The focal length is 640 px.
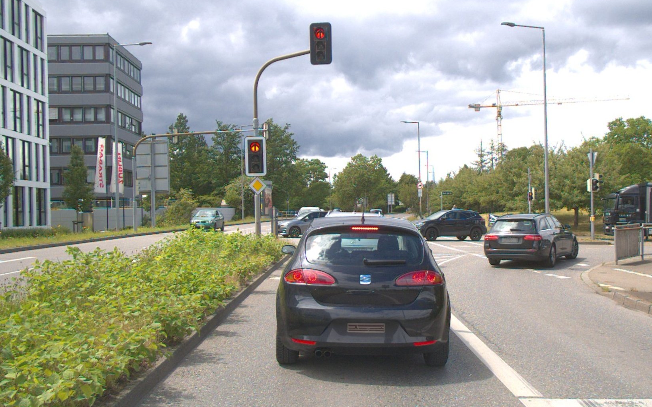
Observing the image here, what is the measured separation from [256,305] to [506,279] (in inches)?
268

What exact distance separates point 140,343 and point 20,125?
171 feet

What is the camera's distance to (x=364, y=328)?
18.9 feet

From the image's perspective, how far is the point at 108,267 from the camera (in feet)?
32.8

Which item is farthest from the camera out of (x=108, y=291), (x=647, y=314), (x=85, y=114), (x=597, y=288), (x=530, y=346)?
(x=85, y=114)

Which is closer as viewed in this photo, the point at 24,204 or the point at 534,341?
the point at 534,341

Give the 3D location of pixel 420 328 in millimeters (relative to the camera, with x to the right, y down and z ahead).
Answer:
(852, 1074, 5759)

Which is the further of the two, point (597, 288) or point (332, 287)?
point (597, 288)

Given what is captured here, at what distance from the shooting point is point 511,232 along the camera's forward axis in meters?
17.6

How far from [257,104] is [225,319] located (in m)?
11.8

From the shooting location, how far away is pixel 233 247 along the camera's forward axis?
51.4 ft

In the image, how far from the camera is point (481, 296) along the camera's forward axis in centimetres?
1180

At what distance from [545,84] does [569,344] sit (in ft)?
88.5

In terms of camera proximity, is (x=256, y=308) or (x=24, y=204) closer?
(x=256, y=308)

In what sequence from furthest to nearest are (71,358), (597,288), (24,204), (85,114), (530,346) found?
(85,114) > (24,204) > (597,288) > (530,346) > (71,358)

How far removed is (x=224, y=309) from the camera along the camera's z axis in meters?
8.98

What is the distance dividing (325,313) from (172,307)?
2.18 metres

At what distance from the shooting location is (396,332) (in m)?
5.78

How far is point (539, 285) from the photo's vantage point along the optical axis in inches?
526

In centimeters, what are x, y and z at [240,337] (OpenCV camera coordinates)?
(-104, 155, 782)

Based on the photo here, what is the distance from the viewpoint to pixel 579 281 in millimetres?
14120

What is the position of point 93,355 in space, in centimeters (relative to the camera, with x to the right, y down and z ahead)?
(-190, 118, 530)

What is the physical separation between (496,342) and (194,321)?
349 centimetres
